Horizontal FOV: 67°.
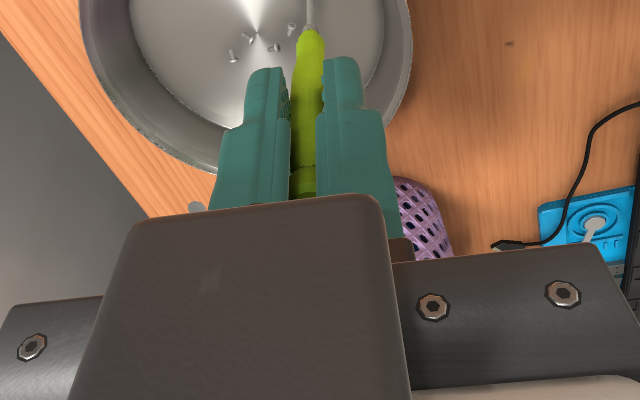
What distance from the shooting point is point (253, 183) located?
4.27 inches

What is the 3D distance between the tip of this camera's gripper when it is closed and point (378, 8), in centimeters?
10.3

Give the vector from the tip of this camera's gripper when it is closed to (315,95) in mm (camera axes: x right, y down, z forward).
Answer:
(2, 0, -7)

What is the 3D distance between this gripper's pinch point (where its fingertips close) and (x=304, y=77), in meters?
0.008

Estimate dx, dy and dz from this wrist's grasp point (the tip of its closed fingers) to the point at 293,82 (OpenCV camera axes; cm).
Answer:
(-0.6, -0.8, 0.7)

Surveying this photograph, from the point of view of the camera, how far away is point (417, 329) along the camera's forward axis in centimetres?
6.7

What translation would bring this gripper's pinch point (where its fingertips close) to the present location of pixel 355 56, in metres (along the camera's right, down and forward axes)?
(0.022, -0.042, 0.096)

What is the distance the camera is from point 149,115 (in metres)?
0.259

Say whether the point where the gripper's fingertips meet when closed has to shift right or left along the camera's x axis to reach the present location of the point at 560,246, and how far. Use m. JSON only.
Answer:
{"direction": "right", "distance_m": 0.039}

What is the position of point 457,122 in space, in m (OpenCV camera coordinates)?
(0.082, -0.046, 0.290)

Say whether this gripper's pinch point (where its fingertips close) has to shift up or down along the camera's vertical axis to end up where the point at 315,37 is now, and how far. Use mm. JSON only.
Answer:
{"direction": "up", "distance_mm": 28}

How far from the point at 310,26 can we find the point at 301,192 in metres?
0.095

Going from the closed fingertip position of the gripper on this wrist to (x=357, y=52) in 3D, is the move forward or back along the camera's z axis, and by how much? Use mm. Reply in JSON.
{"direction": "forward", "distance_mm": 94}

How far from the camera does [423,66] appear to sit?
26.6cm

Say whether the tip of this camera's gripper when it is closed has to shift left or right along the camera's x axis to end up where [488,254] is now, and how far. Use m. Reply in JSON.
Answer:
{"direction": "right", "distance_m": 0.029}

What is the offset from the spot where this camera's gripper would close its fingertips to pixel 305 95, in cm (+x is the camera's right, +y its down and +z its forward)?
(-0.1, 0.0, -0.6)

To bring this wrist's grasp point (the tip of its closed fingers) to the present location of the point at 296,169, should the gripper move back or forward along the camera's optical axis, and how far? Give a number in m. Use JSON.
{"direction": "back", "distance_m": 0.025}

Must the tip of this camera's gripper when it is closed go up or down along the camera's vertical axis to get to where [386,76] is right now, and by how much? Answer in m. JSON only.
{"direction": "up", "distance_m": 0.030}
